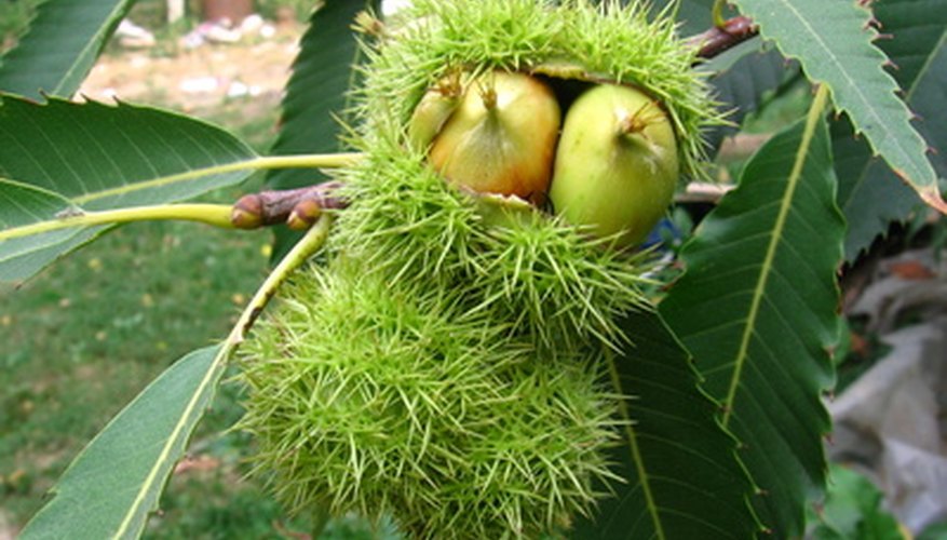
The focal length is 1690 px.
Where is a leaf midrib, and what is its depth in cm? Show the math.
Position in the image: (772, 250)
Opposite edges: (724, 424), (824, 84)
Size in pixels = sqrt((824 - 724)^2 + (424 - 84)^2) = 354 px
True size: about 7.1 cm
Depth = focal length * true size / size in pixels = 1690 * 7.1 / 354 = 33.9 cm
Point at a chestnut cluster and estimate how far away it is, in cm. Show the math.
Position in the image: (554, 151)
Opposite edges: (416, 112), (675, 181)
Size in pixels = sqrt((675 - 416)^2 + (181 - 112)^2) = 268 px
True size: about 4.5 cm
Depth = focal length * true size / size in pixels = 1690 * 4.5 / 268 = 28.4 cm
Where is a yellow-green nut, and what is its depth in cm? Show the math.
Position in the image: (614, 164)
Opposite edges: (614, 244), (617, 84)
Size in pixels = sqrt((617 - 614)^2 + (244 - 84)^2) = 160 px
True size: about 2.7 cm
Depth = focal length * true size / size in pixels = 1690 * 2.7 / 160 = 28.5 cm
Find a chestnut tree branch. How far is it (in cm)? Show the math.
Position in the image: (329, 197)
Opposite edges: (234, 223), (753, 24)
Size in pixels = sqrt((753 - 234)^2 + (223 - 24)^2) = 556 px
True size: about 10.4 cm
Depth = focal length * true size / size in pixels = 1690 * 10.4 / 556 = 31.6 cm
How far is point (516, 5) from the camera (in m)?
0.29
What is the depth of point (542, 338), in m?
0.29
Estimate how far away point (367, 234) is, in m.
0.29
